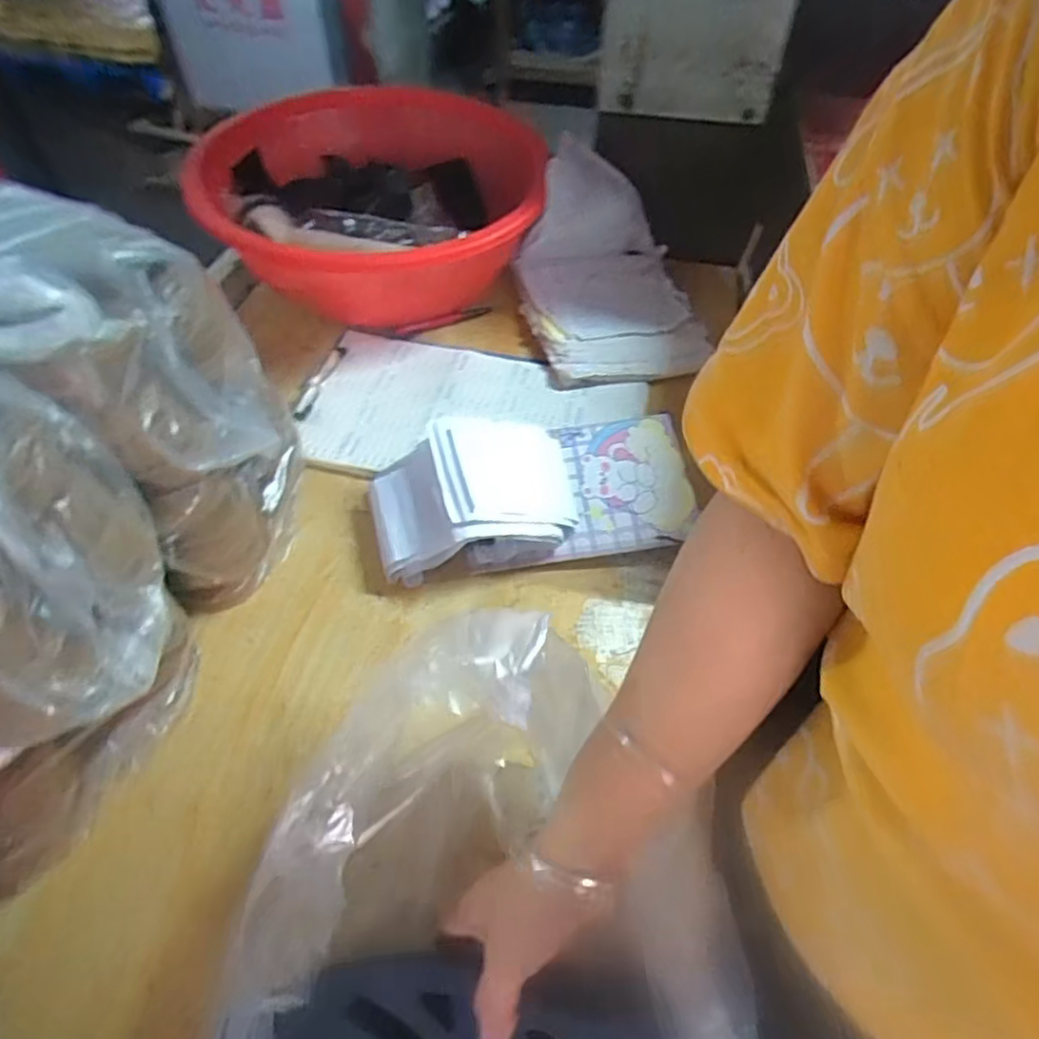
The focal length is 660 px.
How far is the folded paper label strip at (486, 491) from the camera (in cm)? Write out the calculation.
Endpoints: (372, 516), (566, 465)
True span ≈ 17.9 cm
Span in pixels = √((566 − 372)² + (516 − 465)²) = 201 px
Depth = focal length × true span ÷ span in pixels = 660 × 17.9 ÷ 201 = 58.8 cm
